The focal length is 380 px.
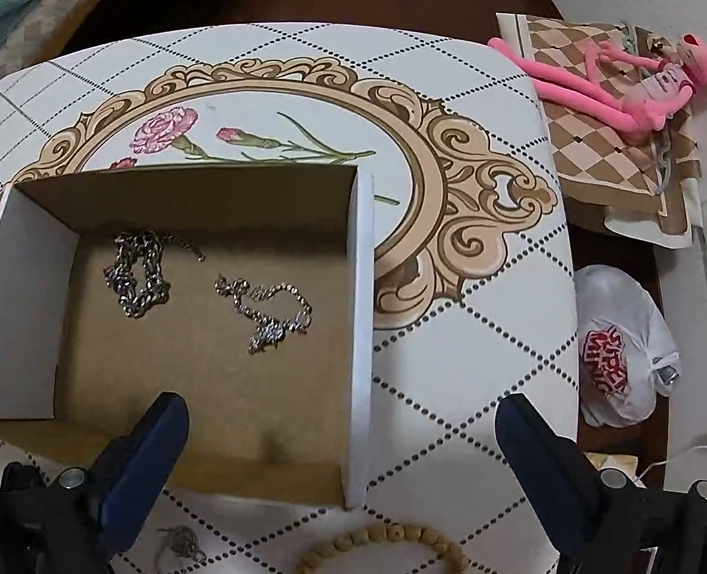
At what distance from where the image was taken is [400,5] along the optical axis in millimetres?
910

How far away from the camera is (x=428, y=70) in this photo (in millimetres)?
244

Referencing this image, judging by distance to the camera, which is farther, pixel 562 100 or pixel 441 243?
pixel 562 100

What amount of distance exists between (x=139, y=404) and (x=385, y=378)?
12.9 centimetres

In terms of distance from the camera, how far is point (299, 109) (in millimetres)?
228

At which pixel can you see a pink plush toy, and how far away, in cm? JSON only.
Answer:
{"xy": [637, 83], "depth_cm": 47.8}

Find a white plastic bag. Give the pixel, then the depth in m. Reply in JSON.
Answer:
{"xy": [623, 345], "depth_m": 0.475}

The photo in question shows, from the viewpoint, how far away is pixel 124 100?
228 millimetres

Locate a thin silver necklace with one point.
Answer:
[178, 569]

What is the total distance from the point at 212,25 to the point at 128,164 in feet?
3.116

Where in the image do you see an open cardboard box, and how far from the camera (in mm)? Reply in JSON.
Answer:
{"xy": [362, 301], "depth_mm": 121}

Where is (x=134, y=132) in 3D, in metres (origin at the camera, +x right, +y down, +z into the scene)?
(-0.151, -0.107, 0.220)

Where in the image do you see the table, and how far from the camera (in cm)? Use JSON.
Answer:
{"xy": [468, 363], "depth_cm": 18.9}

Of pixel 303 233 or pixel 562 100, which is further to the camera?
pixel 562 100

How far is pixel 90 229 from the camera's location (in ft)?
0.603

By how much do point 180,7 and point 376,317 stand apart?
124.7 cm

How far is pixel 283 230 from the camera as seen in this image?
18.7 cm

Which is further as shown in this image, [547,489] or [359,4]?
[359,4]

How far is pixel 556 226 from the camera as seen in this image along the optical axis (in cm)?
21.4

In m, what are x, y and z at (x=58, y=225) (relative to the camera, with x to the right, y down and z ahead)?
(-0.168, -0.036, 0.170)

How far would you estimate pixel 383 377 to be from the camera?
18.5cm

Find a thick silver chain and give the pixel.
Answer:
(137, 271)

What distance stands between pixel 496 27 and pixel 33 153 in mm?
1196
